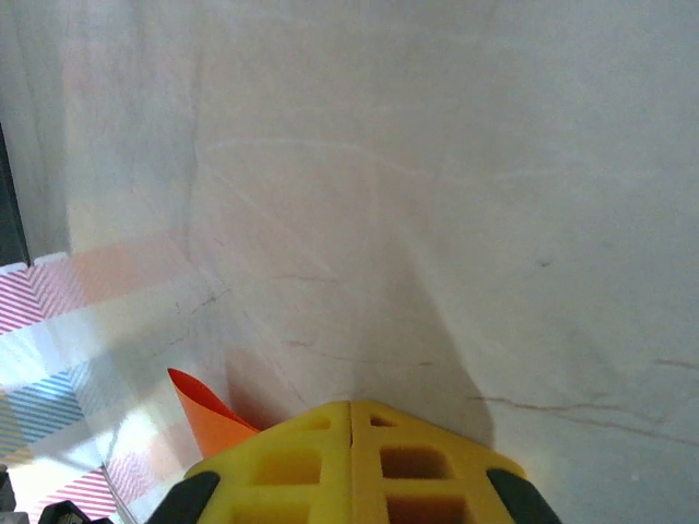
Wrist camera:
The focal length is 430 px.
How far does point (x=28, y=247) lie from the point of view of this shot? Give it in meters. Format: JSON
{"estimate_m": 0.459}
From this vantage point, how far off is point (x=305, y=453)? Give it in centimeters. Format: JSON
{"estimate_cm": 7.1}
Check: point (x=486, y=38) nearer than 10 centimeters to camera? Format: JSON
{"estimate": true}
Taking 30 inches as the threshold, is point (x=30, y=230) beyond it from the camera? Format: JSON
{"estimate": false}
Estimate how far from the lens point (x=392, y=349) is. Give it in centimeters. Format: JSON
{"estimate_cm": 7.9}
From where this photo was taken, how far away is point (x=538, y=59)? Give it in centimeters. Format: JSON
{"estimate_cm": 4.6}
